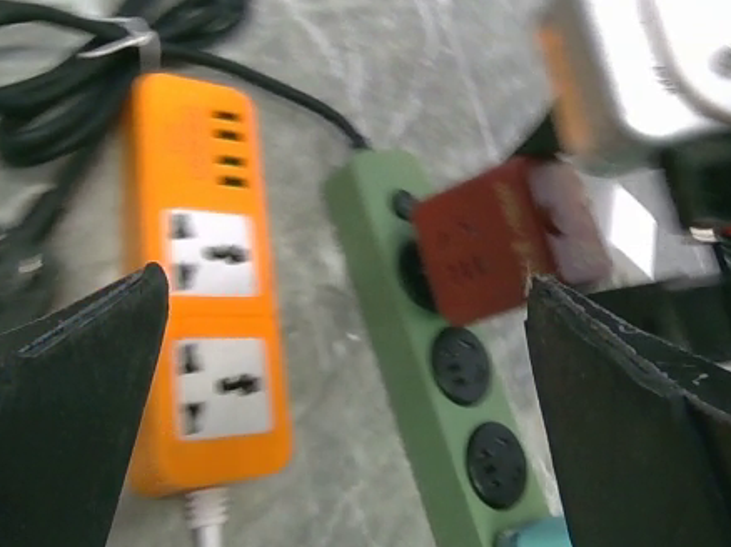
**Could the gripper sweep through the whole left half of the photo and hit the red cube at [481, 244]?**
No

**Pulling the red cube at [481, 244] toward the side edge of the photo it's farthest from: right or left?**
Left

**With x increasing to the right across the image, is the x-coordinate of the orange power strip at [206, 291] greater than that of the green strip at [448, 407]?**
No

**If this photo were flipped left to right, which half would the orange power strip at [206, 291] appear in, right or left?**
Right

